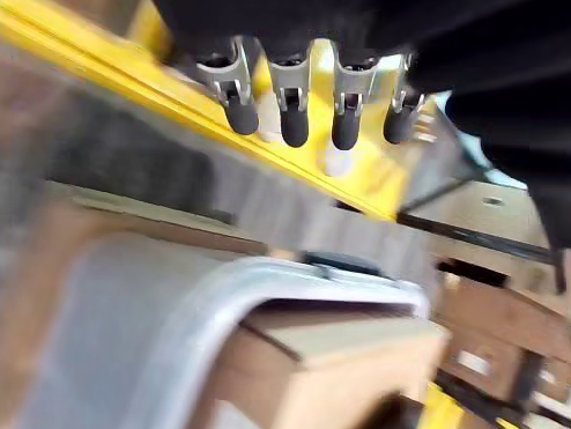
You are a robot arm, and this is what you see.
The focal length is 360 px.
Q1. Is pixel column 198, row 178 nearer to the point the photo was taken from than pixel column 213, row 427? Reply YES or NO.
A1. NO

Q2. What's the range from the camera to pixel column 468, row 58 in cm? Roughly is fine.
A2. Close to 6 centimetres.

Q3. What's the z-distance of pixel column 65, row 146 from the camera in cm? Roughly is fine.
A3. 57 centimetres, roughly.

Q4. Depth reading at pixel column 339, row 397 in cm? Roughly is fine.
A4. Approximately 27 centimetres.

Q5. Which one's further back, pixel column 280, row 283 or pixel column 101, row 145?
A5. Pixel column 101, row 145 is the more distant one.

